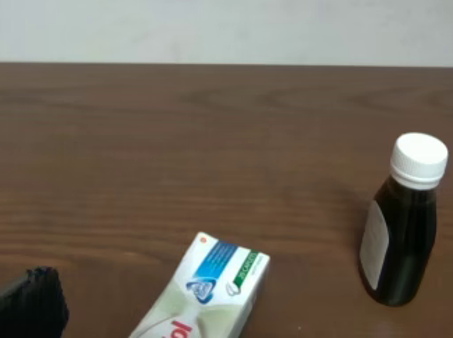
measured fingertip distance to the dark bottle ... 190 mm
